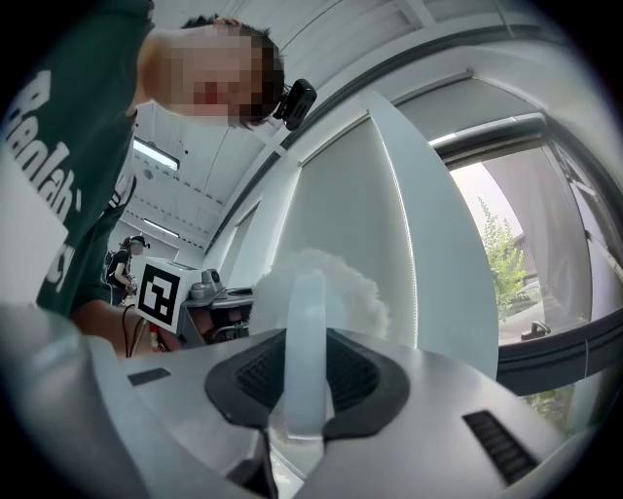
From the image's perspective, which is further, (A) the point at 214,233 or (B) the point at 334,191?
(A) the point at 214,233

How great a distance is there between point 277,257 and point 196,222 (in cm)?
364.0

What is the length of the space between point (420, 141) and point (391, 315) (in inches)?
15.49

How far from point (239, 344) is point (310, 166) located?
52.30 inches

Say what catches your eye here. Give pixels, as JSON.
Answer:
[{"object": "fluffy white duster", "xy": [335, 284]}]

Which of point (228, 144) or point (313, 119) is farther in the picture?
point (228, 144)

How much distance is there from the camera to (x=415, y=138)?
23.3 cm

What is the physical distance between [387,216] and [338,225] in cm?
21.1

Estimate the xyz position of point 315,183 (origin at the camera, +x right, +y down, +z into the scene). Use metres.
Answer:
(0.026, -0.458, 0.917)

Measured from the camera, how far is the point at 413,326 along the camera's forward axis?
266mm

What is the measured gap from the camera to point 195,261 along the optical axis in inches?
164.17

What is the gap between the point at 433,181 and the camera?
0.183 meters

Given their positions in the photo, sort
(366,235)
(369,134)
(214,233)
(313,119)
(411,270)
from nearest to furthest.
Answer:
1. (411,270)
2. (366,235)
3. (369,134)
4. (313,119)
5. (214,233)

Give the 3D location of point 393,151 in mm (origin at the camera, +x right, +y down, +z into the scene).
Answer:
(185, -230, 269)

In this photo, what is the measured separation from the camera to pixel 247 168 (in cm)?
171.2

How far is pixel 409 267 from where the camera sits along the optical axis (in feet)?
1.073

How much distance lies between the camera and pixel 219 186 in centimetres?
202.7

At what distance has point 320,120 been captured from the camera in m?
0.949
